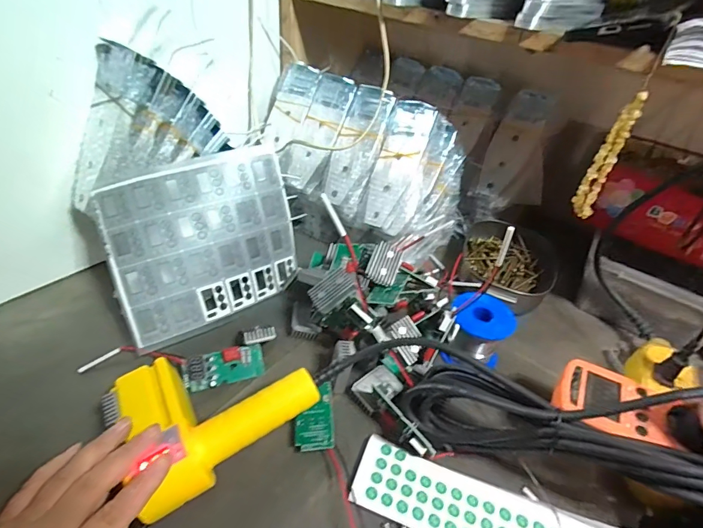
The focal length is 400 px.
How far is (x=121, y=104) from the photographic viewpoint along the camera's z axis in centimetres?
40.6

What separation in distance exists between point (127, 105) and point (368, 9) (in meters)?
0.297

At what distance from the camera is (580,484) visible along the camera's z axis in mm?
356

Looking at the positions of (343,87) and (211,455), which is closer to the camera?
(211,455)

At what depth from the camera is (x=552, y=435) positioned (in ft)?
0.984

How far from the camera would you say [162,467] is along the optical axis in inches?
10.87

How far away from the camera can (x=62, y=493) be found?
0.266 meters

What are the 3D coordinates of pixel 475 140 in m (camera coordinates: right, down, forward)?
(0.186, -0.185, 0.605)

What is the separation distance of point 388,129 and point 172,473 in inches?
16.80

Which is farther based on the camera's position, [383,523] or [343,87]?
[343,87]

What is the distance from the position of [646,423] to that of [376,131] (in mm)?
402

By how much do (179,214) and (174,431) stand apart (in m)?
0.221

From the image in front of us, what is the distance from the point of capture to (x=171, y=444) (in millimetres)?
296

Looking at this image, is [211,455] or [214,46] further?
[214,46]

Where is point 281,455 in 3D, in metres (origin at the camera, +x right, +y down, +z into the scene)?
(-0.062, 0.167, 0.354)

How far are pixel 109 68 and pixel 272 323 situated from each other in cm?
32.4

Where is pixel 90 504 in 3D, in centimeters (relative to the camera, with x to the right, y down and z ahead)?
(-16.5, 15.2, 25.6)

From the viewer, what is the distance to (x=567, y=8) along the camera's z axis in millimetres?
396

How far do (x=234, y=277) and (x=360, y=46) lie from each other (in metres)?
0.461

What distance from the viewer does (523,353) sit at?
47.2 cm

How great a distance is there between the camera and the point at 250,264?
462mm

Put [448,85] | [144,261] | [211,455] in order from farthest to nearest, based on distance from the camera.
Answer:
[448,85]
[144,261]
[211,455]

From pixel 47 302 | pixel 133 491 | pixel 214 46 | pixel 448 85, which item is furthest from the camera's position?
pixel 448 85
